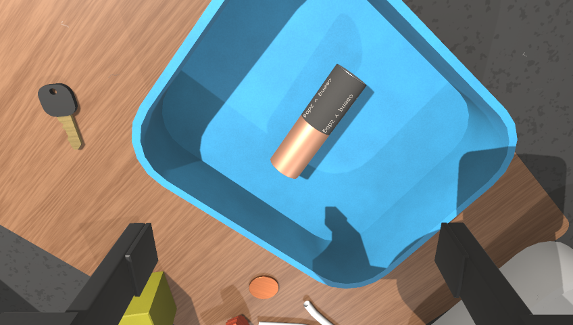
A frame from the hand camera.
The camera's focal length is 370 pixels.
lateral/vertical alignment correction for the cube at (152, 304)
No need to be exact. left 0.10 m; down 0.13 m
Move the jaws to point at the coin at (263, 286): how far each way? No need to be exact. left 0.02 m; down 0.15 m
Quick one: is the key at (61, 109) leftward of the tool tip? Yes or no? yes
How far must I push the gripper forward so the fingertips line up with the point at (236, 298)? No need to be exact. 0.14 m
In this wrist-cam shot, is the battery at (317, 121) right of the fingers? Yes or no? yes
